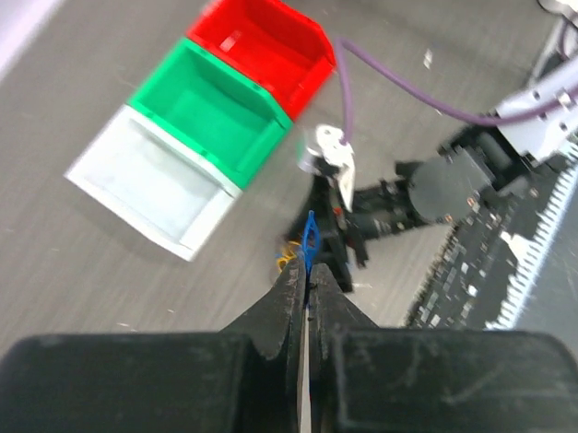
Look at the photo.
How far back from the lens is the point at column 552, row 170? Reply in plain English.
Somewhere near 22.7 inches.
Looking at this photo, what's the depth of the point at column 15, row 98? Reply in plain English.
About 24.5 inches.
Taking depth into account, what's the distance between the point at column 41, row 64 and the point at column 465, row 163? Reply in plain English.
Just about 25.3 inches.
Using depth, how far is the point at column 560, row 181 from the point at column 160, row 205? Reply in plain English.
It's about 23.5 inches.
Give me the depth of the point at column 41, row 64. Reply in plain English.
24.9 inches from the camera.
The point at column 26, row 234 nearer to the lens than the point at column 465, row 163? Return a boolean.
False
